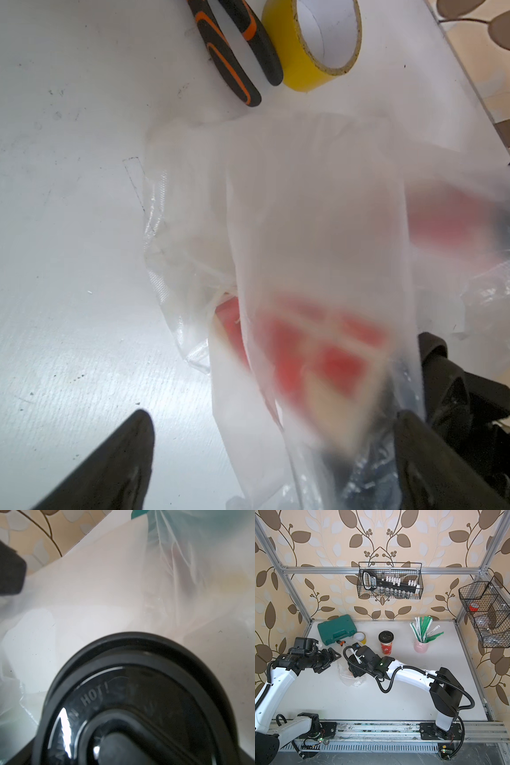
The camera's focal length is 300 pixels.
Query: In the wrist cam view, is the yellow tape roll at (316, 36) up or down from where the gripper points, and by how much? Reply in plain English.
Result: 145 mm up in the wrist view.
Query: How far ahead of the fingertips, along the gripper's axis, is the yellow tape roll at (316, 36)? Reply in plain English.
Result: About 326 mm.
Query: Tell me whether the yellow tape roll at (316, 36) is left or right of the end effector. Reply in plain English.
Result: Right, that's it.
